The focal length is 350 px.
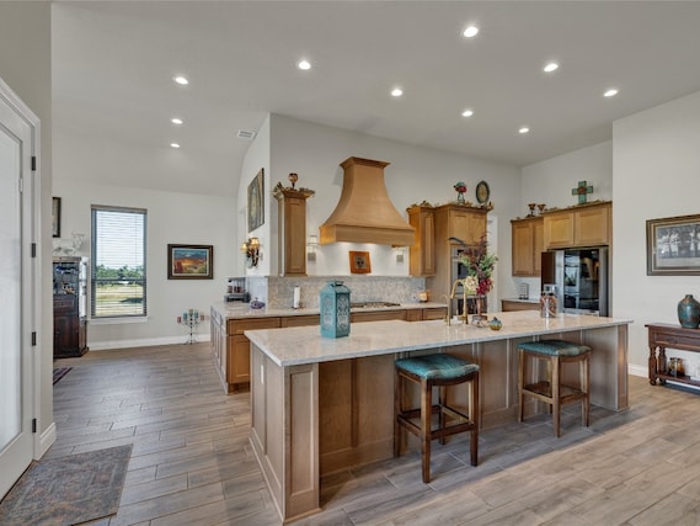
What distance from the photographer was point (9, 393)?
238 cm

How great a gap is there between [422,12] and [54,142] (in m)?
5.99

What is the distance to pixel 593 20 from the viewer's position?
2.96 meters

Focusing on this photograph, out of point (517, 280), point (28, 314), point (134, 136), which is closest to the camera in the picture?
point (28, 314)

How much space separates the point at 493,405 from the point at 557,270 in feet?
11.5

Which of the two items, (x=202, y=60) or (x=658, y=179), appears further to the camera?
(x=658, y=179)

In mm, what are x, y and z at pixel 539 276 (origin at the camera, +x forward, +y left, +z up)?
(6444, -3521, -250)

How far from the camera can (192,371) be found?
503 centimetres

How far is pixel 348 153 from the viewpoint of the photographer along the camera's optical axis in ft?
17.6

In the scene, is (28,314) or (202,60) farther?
(202,60)

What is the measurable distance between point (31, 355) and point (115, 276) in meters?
4.64

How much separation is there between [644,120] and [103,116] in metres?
7.31

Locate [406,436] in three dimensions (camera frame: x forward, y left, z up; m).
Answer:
(2.71, -0.44, -1.34)

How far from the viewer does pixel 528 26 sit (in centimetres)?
305

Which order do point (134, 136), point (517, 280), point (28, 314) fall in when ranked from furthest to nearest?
point (517, 280), point (134, 136), point (28, 314)

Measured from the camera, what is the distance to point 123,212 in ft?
22.2

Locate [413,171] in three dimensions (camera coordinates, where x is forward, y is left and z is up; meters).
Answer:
(5.95, -1.09, 1.55)

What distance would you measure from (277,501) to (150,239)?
615cm

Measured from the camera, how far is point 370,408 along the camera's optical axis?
2615mm

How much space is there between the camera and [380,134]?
5.52m

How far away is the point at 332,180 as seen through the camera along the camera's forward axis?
5.23 metres

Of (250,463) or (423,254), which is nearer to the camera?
(250,463)

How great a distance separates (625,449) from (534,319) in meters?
1.23
